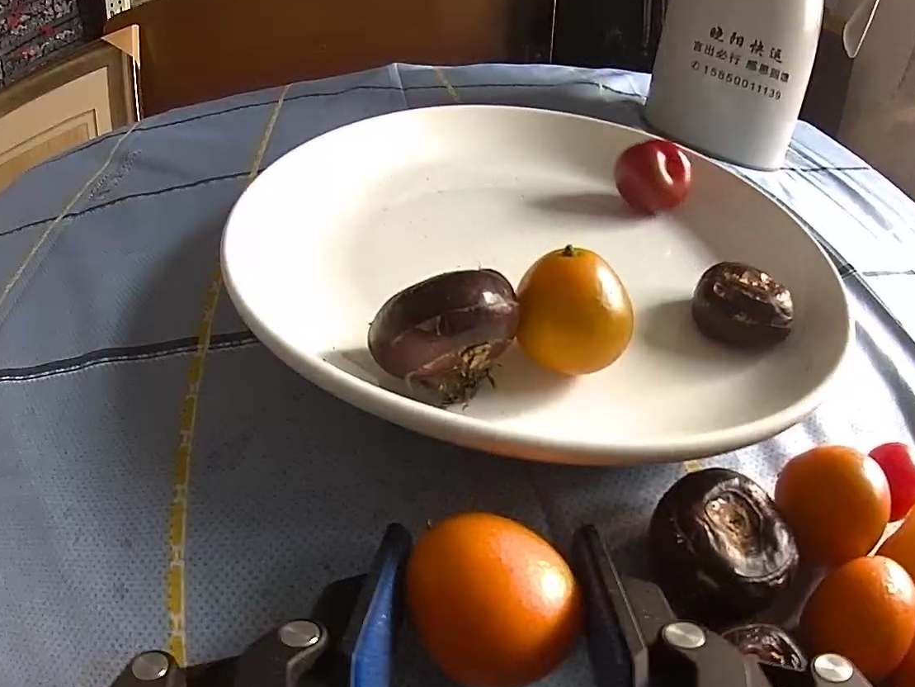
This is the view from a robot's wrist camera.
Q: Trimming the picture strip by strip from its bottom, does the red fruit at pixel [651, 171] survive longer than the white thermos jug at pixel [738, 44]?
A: no
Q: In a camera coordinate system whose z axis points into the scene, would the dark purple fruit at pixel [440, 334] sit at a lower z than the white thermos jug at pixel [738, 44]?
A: yes
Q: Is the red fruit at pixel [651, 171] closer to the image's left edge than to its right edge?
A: no
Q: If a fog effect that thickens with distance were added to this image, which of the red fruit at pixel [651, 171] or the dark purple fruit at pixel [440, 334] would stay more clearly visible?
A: the dark purple fruit
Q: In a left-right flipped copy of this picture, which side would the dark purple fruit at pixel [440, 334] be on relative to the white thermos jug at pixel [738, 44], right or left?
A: right
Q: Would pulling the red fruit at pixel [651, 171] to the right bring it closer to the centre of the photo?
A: no
